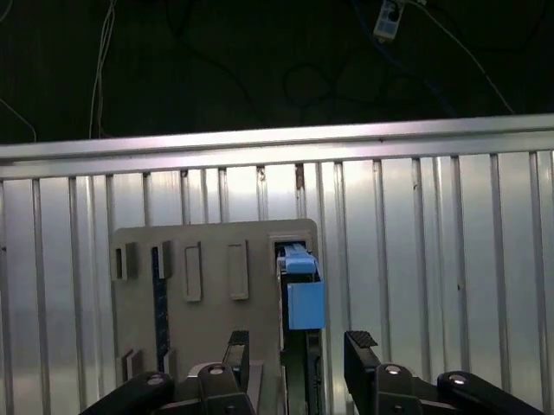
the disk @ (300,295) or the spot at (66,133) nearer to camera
In this photo, of the disk @ (300,295) and the spot at (66,133), the one closer to the camera is the disk @ (300,295).
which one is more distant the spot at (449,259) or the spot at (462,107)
Of the spot at (449,259) and the spot at (462,107), the camera is farther from the spot at (462,107).
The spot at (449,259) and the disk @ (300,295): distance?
Straight-line distance, the spot at (449,259) to the disk @ (300,295): 227 mm.
